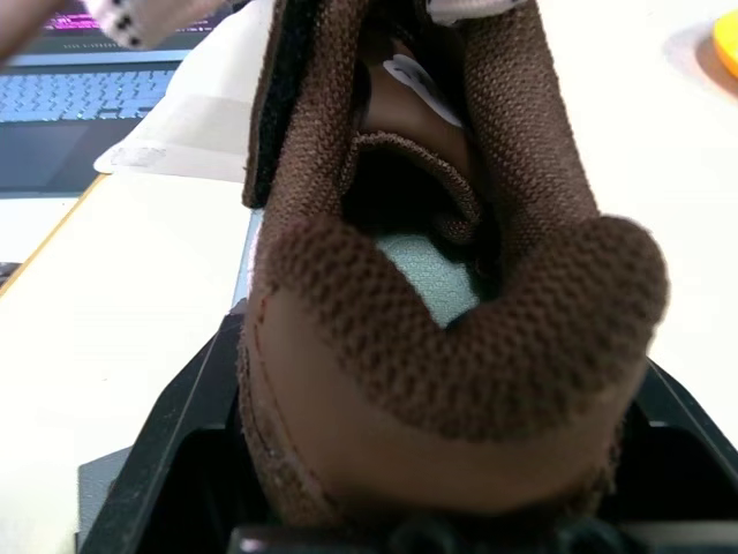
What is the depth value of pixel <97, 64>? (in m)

0.459

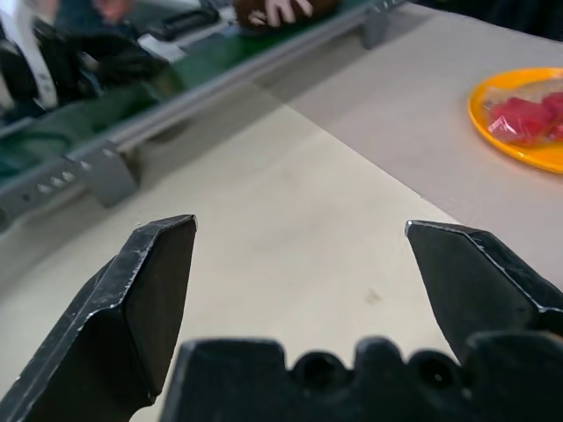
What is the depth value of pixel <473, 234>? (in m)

0.077

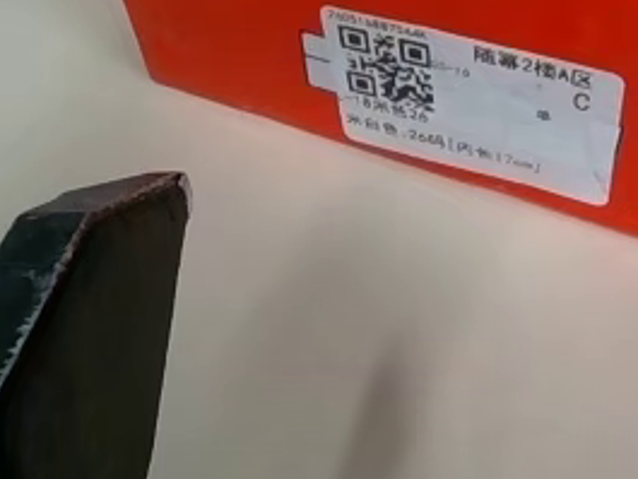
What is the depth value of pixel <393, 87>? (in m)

0.165

